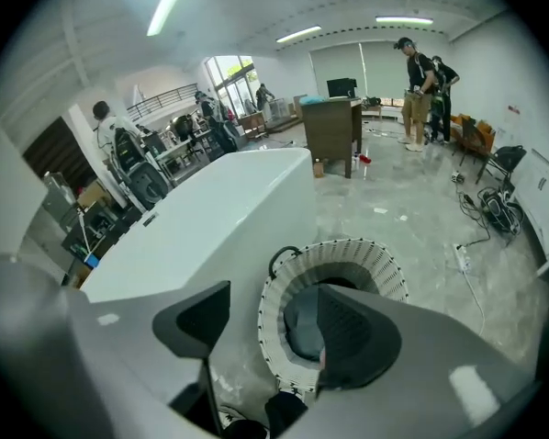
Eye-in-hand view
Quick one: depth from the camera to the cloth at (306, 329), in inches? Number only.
14.4
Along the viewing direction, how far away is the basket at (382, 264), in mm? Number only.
352
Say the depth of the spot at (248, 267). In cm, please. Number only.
39.6
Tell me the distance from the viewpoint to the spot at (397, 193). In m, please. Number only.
0.981
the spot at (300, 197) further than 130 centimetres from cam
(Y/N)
N
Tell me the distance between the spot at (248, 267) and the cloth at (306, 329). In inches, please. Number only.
10.7
